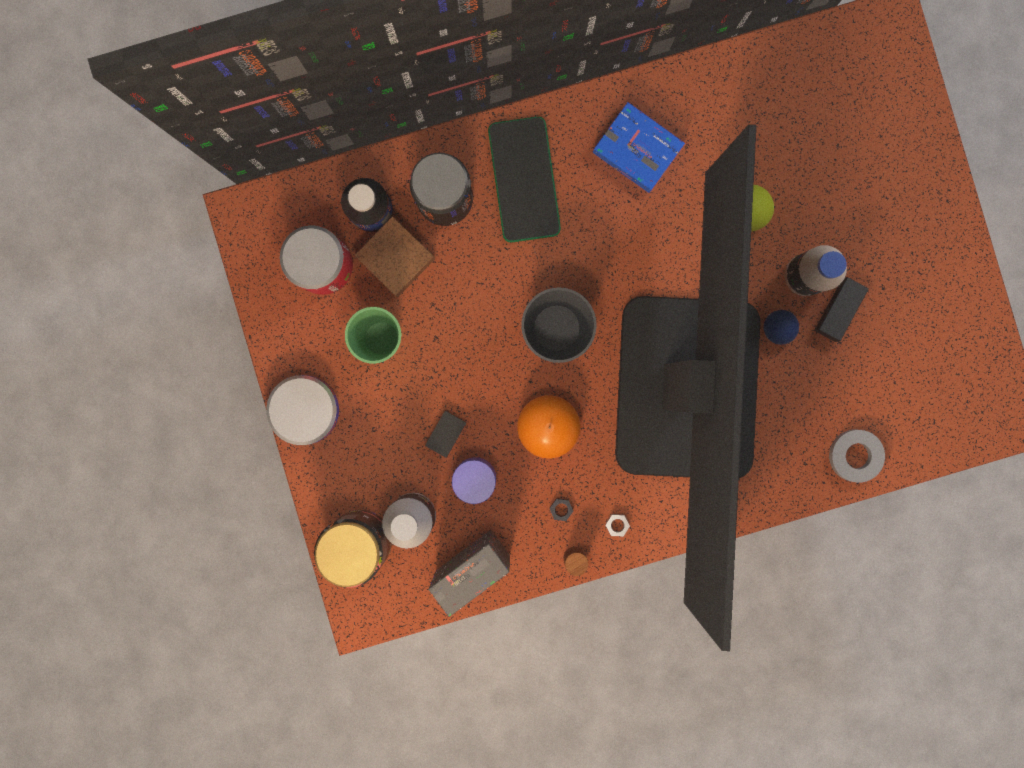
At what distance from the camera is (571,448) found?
1.753m

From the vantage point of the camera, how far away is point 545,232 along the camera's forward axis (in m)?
1.787

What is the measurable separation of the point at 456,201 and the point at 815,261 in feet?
1.365

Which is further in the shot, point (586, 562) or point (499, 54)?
point (499, 54)

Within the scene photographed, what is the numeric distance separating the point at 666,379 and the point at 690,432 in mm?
80

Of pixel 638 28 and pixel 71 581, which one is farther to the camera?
pixel 71 581

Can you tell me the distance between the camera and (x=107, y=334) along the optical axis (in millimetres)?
2565

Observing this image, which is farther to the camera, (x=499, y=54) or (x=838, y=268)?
(x=499, y=54)

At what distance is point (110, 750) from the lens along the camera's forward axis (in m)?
2.562

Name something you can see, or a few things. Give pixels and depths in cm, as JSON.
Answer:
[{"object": "box", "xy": [470, 573], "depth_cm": 162.5}, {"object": "can", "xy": [302, 410], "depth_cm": 176.0}]

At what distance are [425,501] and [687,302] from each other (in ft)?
1.319

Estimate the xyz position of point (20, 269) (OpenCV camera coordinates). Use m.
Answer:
(-0.866, -0.202, 2.565)

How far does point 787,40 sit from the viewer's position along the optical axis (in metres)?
1.796

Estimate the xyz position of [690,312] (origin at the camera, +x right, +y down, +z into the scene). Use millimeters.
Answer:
(219, -88, 1785)

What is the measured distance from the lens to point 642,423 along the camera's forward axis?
1.785 meters

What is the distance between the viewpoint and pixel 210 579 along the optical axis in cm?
256.3

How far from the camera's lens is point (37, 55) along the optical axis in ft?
8.418

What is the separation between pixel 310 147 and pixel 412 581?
2.177ft
